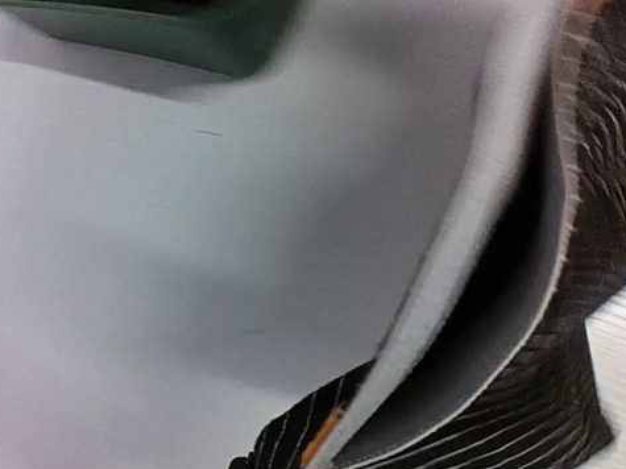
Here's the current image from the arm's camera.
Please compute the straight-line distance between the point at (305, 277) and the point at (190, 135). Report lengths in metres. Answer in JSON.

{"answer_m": 0.127}

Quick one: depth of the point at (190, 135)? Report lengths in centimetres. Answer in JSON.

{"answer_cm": 29.8}

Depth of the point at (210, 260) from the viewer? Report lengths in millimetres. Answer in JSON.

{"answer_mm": 283}

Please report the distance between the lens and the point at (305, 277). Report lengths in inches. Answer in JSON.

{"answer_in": 10.6}

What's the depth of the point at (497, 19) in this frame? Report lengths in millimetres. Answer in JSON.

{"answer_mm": 262}

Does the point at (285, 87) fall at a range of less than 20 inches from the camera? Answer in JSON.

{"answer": true}

